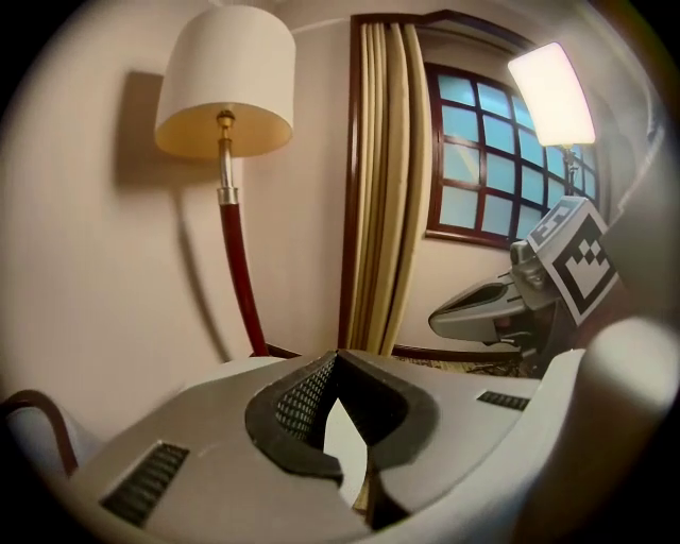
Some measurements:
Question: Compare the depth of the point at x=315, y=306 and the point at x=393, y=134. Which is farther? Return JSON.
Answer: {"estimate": "point at x=315, y=306"}

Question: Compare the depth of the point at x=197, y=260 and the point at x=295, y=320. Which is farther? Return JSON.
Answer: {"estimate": "point at x=295, y=320"}

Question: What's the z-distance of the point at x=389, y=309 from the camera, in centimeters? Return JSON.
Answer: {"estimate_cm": 75.3}

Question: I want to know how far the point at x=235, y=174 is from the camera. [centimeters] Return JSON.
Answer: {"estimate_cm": 68.2}

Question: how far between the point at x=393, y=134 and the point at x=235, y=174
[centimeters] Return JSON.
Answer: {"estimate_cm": 78.3}

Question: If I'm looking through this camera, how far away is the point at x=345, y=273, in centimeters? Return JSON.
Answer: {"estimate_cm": 72.8}

